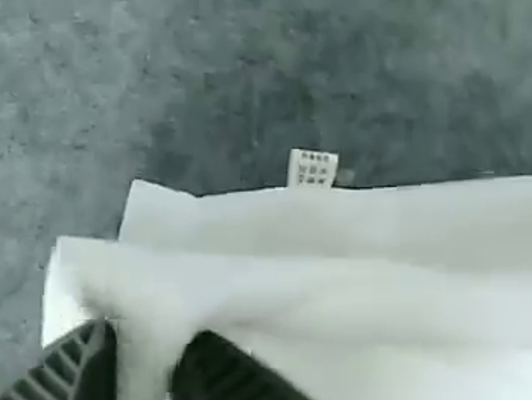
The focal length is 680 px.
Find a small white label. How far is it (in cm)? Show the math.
Pixel: (310, 168)
Edge pixels: (288, 168), (338, 170)
Apparent span = √((338 - 288)² + (170 - 168)²) = 50 px
Real span ≈ 1.6 cm
Depth = focal length · real span / apparent span = 680 · 1.6 / 50 = 21.8 cm
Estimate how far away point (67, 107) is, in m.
0.208
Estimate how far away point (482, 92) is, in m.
0.219
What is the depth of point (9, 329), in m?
0.210
